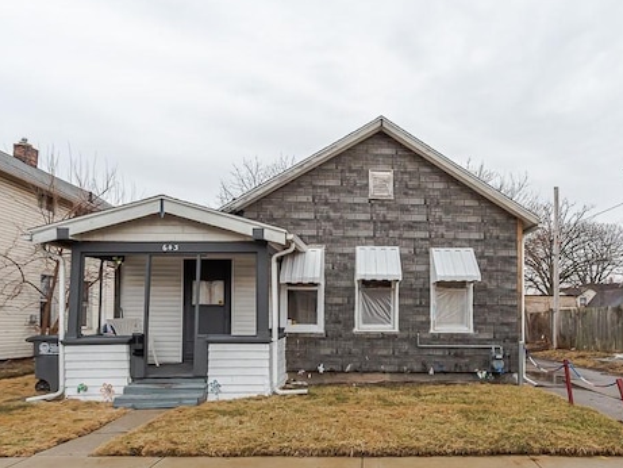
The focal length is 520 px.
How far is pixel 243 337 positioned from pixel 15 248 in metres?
10.7

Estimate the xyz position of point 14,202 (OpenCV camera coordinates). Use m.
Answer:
(-8.90, -0.95, 16.69)

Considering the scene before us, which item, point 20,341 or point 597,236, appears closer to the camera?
point 20,341

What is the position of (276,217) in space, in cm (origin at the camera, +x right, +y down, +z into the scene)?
(-73, -36, 1135)

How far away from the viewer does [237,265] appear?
36.7 feet

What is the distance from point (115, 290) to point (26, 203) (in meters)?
7.36

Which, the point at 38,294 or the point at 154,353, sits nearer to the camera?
the point at 154,353

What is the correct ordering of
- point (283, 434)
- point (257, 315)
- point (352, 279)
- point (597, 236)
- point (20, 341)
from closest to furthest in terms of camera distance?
1. point (283, 434)
2. point (257, 315)
3. point (352, 279)
4. point (20, 341)
5. point (597, 236)

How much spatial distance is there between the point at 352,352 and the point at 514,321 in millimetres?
3500

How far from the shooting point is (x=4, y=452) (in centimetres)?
639

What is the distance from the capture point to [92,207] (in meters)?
18.3

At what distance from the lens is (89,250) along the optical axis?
9.80m

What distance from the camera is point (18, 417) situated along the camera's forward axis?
8289 mm

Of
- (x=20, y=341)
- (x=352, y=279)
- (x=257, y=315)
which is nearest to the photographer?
(x=257, y=315)

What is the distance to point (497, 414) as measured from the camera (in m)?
7.46

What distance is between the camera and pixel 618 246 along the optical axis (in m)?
40.6

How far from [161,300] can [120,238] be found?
6.88 ft

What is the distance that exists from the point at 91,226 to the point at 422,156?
6.65 meters

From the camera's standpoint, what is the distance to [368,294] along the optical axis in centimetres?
1112

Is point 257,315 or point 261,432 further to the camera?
point 257,315

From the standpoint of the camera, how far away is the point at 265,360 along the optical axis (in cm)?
925

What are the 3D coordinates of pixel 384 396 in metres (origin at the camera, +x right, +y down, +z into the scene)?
(1.30, 2.89, 9.15)

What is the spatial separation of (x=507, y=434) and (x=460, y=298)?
4.86 m
